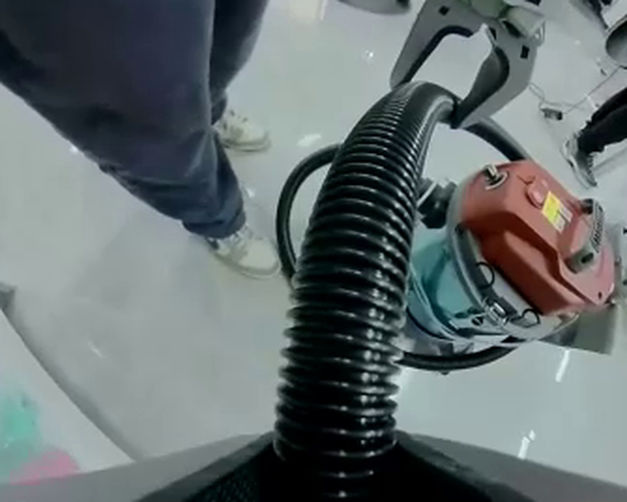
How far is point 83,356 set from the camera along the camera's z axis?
1.696 feet

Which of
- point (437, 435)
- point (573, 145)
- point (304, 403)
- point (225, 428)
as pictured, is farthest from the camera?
point (573, 145)

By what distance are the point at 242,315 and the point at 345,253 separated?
583mm

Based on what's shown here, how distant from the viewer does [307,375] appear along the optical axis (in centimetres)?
8.1

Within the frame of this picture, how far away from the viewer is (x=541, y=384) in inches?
29.28

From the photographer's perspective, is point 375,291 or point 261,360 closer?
point 375,291

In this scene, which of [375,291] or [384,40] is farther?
[384,40]

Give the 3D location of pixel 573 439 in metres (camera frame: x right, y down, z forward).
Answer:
(1.021, 0.701, 0.692)

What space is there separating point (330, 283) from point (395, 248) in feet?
0.094

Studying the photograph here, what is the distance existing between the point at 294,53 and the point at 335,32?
0.307 m

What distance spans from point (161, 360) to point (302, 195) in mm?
537

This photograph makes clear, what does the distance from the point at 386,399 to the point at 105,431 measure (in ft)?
2.296

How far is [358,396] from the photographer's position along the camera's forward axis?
0.074 meters

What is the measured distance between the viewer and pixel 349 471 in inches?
2.67

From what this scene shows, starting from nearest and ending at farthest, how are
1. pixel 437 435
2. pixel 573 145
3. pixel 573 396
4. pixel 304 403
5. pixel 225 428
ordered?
1. pixel 304 403
2. pixel 225 428
3. pixel 437 435
4. pixel 573 396
5. pixel 573 145

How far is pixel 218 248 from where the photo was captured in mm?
648

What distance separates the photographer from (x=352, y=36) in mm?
1186

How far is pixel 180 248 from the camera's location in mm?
661

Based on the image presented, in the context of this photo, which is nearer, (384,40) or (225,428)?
(225,428)

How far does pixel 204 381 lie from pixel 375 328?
0.598 metres

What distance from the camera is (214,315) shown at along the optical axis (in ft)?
2.033

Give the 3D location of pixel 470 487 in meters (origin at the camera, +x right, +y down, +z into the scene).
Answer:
(0.042, 0.062, 0.053)

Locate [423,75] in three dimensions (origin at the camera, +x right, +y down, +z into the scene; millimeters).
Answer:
(493, -832, 1194)
